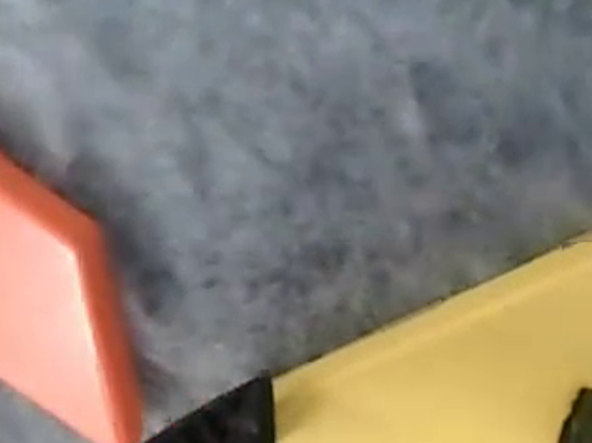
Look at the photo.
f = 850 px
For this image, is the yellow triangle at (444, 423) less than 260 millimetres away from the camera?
Yes
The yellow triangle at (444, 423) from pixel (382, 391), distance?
11 millimetres
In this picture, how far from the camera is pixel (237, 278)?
123 millimetres
